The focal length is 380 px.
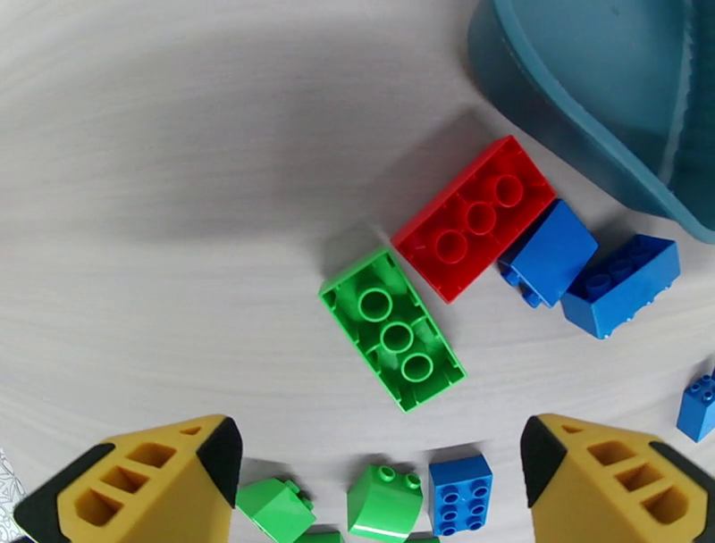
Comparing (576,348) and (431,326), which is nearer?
(431,326)

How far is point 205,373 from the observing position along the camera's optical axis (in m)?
0.162

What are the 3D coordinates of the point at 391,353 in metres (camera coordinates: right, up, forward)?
(0.009, -0.036, 0.153)

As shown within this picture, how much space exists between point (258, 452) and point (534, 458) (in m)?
0.143

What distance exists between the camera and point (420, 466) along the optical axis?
17.9 centimetres

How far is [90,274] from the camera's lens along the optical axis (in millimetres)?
150

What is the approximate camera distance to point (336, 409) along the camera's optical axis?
16.9 centimetres

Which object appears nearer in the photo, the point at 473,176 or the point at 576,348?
the point at 473,176

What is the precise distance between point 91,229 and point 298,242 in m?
0.110

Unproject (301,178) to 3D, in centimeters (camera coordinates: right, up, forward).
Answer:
(-2.7, 3.6, 15.1)

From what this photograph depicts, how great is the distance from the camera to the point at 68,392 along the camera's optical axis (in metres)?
0.160

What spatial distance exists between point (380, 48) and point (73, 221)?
0.173m

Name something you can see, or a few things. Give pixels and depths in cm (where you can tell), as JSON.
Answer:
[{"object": "red lego", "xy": [475, 219], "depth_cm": 13.9}, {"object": "teal bin", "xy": [581, 107]}, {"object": "green lego", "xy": [393, 330], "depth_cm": 14.8}]

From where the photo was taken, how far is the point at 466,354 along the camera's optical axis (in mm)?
169

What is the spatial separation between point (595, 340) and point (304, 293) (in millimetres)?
156

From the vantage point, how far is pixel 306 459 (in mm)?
174

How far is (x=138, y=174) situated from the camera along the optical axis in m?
0.145
